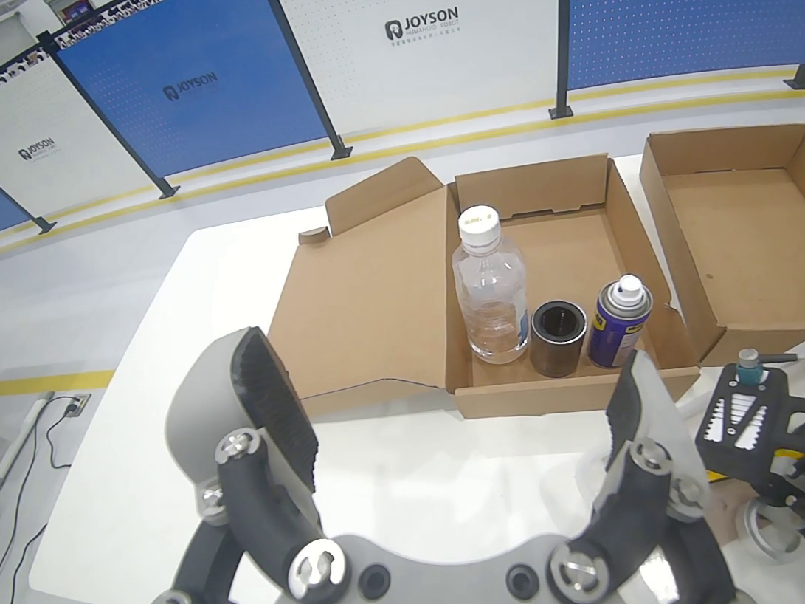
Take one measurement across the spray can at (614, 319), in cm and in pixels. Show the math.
Actual size: about 4.0 cm
Opposite edges: (596, 311), (640, 331)
Apparent size = sqrt((640 - 596)^2 + (331 - 311)^2) = 48 px
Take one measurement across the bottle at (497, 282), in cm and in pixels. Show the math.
Actual size: about 6.1 cm
Opposite edges: (456, 289), (525, 279)
Apparent size = sqrt((525 - 456)^2 + (289 - 279)^2) = 70 px
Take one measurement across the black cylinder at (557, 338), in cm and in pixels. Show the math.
Actual size: about 4.5 cm
Opposite edges: (531, 337), (583, 340)
Apparent size = sqrt((583 - 531)^2 + (340 - 337)^2) = 52 px
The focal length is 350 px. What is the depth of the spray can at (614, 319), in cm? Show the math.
Distance from the camera = focal length * actual size / apparent size = 350 * 4.0 / 48 = 29.2 cm
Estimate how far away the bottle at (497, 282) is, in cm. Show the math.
Distance from the camera = focal length * actual size / apparent size = 350 * 6.1 / 70 = 30.5 cm
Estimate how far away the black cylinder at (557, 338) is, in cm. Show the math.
Distance from the camera = focal length * actual size / apparent size = 350 * 4.5 / 52 = 30.3 cm
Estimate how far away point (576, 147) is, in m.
1.969
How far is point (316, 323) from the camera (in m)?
0.450
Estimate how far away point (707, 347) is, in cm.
32.6
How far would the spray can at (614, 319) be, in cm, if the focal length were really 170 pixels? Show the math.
Distance from the camera = focal length * actual size / apparent size = 170 * 4.0 / 48 = 14.2 cm
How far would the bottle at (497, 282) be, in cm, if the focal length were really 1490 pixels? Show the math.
Distance from the camera = focal length * actual size / apparent size = 1490 * 6.1 / 70 = 129.8 cm
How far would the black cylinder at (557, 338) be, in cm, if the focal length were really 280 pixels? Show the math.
Distance from the camera = focal length * actual size / apparent size = 280 * 4.5 / 52 = 24.2 cm
